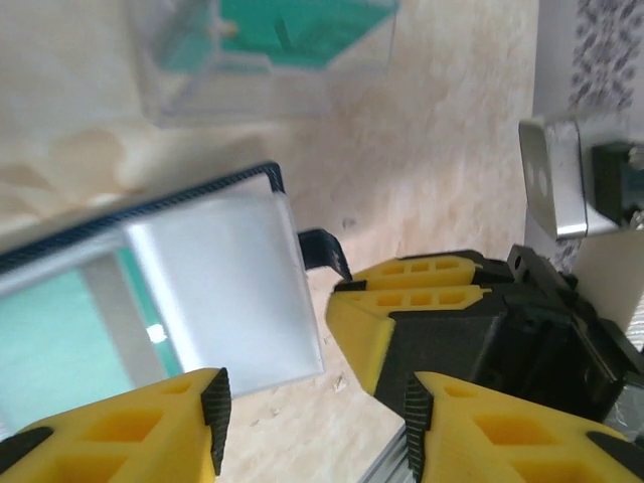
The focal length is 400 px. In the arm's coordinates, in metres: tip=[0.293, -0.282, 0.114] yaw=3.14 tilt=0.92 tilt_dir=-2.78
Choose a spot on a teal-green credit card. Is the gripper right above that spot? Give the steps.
Teal-green credit card: at (303, 34)
Spot straight below the gripper: (139, 310)
Error right in the picture ≈ 0.064 m
Error up in the picture ≈ 0.108 m
Picture right, in the arm's axes = (cos(yaw), sin(yaw)) = (cos(3.14), sin(3.14)) = (-1.000, 0.002)
Picture up, in the arm's axes = (-sin(yaw), cos(yaw)) = (-0.002, -1.000)
Move = error right · picture right + error up · picture up = 0.064 · (-1.000, 0.002) + 0.108 · (-0.002, -1.000) = (-0.064, -0.108) m
Target = tip + move = (0.293, -0.282) + (-0.064, -0.108) = (0.229, -0.390) m
Length of the move = √((-0.064)² + (-0.108)²) = 0.126 m
Lined up (within 0.02 m)? 0.126 ≥ 0.02, so no
